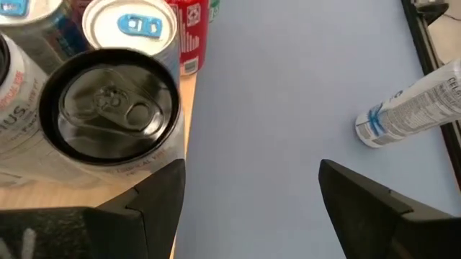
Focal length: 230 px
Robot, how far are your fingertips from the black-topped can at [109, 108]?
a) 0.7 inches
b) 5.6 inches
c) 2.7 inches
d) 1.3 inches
c) 2.7 inches
